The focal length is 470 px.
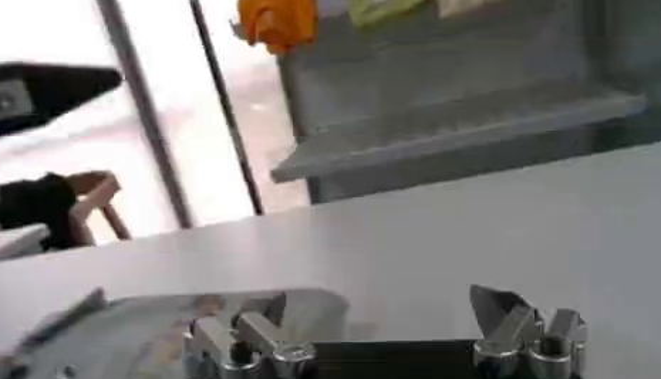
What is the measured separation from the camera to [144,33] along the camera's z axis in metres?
1.877

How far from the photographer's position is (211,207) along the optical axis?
2.055 m

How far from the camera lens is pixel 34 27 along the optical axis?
1.991 m

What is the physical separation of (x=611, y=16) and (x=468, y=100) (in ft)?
1.416

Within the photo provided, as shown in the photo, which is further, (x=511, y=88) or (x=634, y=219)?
(x=511, y=88)

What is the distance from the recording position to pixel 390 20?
106.4cm

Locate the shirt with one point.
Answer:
[81, 359]

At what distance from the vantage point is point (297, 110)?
1.564 m

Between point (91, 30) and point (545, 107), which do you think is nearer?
point (545, 107)

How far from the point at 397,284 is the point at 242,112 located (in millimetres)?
1560

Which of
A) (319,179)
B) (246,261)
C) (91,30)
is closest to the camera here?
(246,261)

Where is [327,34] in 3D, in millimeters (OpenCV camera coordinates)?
(-5, -476, 1467)

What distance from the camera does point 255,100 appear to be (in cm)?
182.1

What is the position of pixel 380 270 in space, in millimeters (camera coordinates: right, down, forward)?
(46, 74, 424)

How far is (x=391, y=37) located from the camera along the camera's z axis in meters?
1.428

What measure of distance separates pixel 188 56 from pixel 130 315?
1586 millimetres

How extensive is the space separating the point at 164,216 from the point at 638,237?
203.4 cm

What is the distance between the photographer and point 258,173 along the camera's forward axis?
1.926 metres
